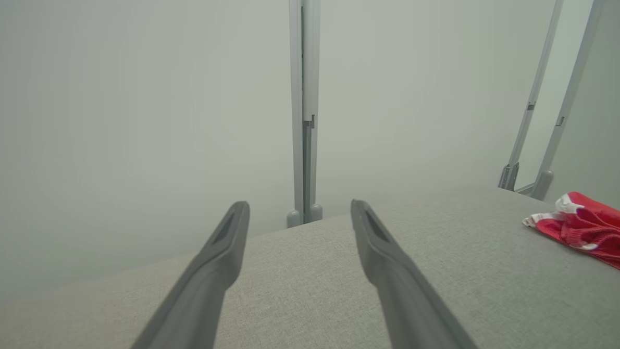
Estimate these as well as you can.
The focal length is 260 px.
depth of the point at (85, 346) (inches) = 8.5
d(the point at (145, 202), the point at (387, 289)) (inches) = 23.5
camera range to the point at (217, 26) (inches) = 19.9
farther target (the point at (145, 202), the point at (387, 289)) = point at (145, 202)
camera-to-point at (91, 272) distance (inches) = 20.4
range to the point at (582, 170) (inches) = 35.4
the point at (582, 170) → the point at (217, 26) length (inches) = 49.6
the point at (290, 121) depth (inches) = 25.2
